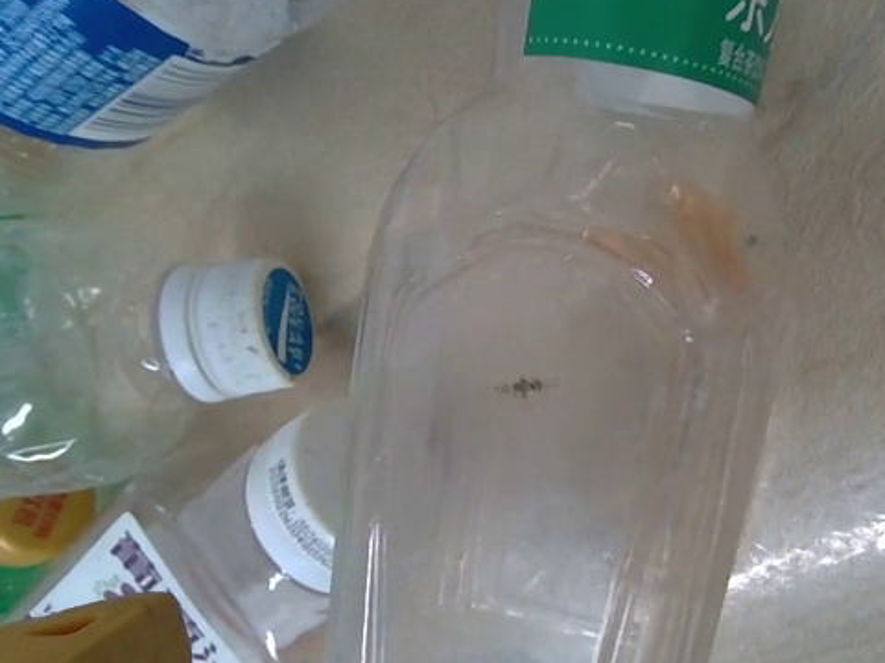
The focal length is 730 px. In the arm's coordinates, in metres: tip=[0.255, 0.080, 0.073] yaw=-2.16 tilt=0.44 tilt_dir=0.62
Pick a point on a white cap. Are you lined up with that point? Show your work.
White cap: pixel (236, 321)
Where the gripper would land: (675, 445)
Error right in the picture ≈ -0.084 m
Error up in the picture ≈ 0.025 m
Picture right, in the arm's axes = (cos(yaw), sin(yaw)) = (cos(-2.16), sin(-2.16)) = (-0.556, -0.831)
Picture up, in the arm's axes = (-sin(yaw), cos(yaw)) = (0.831, -0.556)
Move = error right × picture right + error up × picture up = -0.084 × (-0.556, -0.831) + 0.025 × (0.831, -0.556) = (0.067, 0.056) m
Goal = tip + move = (0.255, 0.080) + (0.067, 0.056) = (0.322, 0.136) m
Distance to move = √(0.067² + 0.056²) = 0.087 m
Lined up (within 0.02 m)? 0.087 ≥ 0.02, so no
